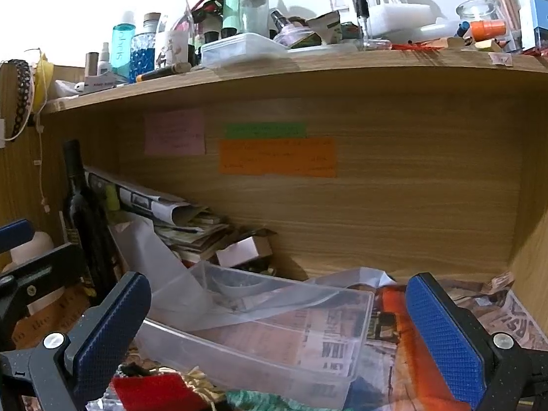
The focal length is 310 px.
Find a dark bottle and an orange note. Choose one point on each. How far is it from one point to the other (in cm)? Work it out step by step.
Dark bottle: at (84, 215), depth ≈ 38.7 cm
Orange note: at (292, 157), depth ≈ 49.7 cm
Gap in the image plane ≈ 32.4 cm
Depth gap = 49.7 - 38.7 = 11.0 cm
Total distance = √(gap in the image plane² + depth gap²) = √(32.4² + 11.0²) = 34.2 cm
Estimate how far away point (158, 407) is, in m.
0.193
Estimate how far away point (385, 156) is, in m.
0.448
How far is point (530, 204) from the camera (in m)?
0.339
